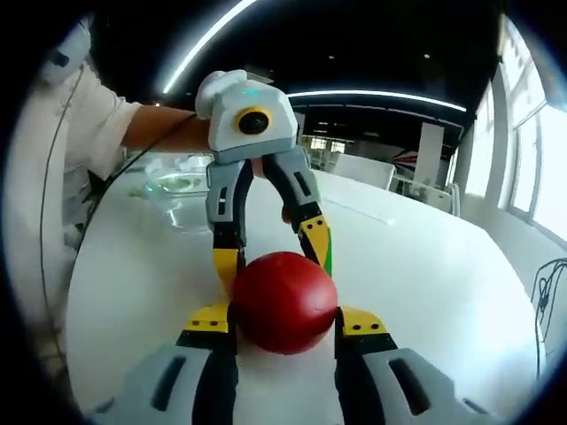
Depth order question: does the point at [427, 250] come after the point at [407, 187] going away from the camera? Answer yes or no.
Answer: no
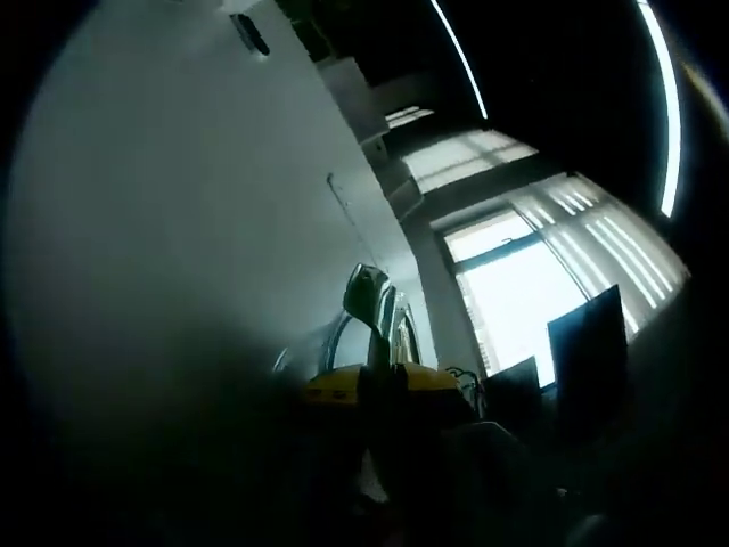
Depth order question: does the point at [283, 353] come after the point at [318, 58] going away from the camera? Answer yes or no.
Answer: no
